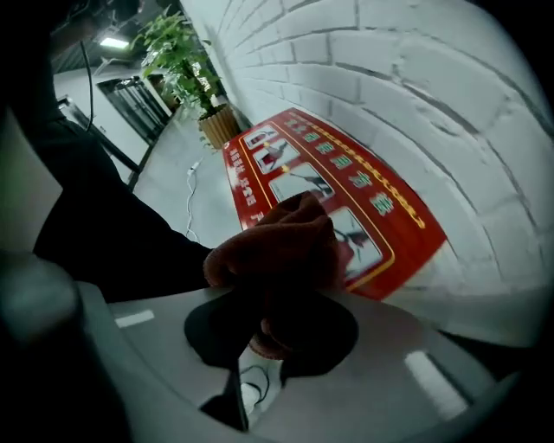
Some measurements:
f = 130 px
which is nearer, the bunched reddish-brown cloth at pixel (x=282, y=247) or the point at (x=321, y=196)
Answer in JSON.
Answer:
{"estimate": "bunched reddish-brown cloth at pixel (x=282, y=247)"}
Under 50 cm from the camera, the point at (x=234, y=129)? Answer in JSON.
Answer:
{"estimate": false}
How far apart are the box at pixel (x=363, y=202) and the point at (x=338, y=159) in real space, point to point in centimetres? Roughly is fine. Answer in JSON.
Answer:
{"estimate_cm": 6}
Distance of the box at pixel (x=363, y=202) from the lens in centimetres? Roughly is fine. Answer in JSON.
Answer:
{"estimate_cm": 11}
How much distance separates the camera from the point at (x=338, y=159) in centimetres? Roughly is fine. Answer in JSON.
Answer:
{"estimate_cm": 14}
